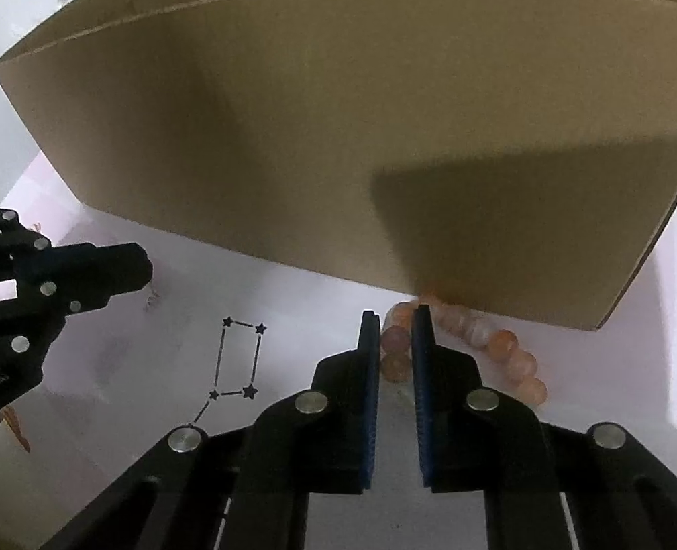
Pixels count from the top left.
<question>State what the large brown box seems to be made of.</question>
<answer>It seems to be made of cardboard.</answer>
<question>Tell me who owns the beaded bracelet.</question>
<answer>Can't tell from the photo</answer>
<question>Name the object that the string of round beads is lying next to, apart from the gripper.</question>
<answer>The cardboard box</answer>
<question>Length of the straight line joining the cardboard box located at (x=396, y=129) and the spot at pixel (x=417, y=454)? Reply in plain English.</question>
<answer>I'd say 9.6 cm.</answer>
